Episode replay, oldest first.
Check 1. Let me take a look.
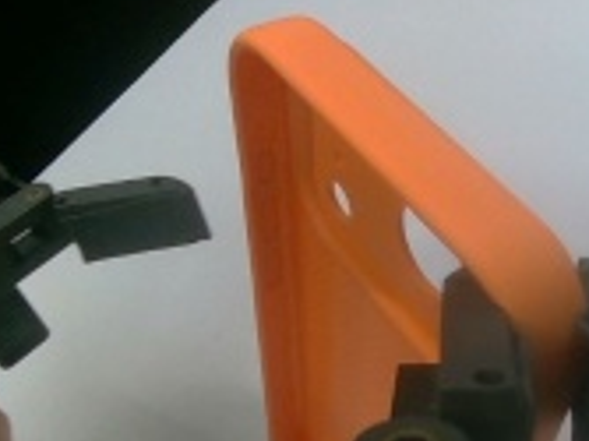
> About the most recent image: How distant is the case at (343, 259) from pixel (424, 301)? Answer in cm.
2.5
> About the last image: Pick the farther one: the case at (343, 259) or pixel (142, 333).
pixel (142, 333)
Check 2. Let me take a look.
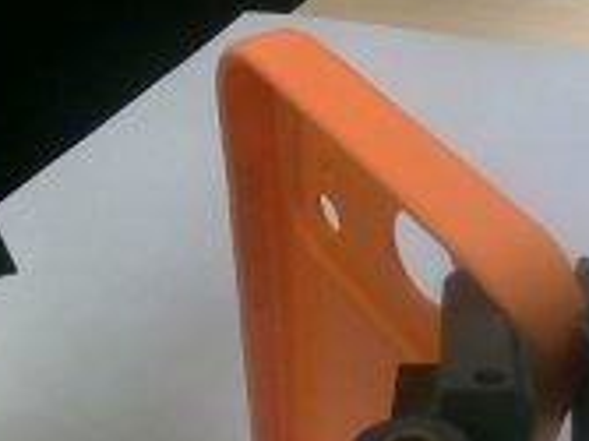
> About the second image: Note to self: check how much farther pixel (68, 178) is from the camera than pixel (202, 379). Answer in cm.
19.5
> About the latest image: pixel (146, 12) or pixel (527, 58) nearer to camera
pixel (527, 58)
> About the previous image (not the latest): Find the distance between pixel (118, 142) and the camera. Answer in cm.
52.1
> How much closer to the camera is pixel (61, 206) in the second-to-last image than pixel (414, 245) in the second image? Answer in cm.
12.0
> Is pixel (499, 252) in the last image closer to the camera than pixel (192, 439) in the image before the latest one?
yep
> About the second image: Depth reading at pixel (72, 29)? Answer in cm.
103.9
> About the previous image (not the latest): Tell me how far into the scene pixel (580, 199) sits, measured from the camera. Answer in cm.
29.6
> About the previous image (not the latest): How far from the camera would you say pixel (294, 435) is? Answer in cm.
22.6
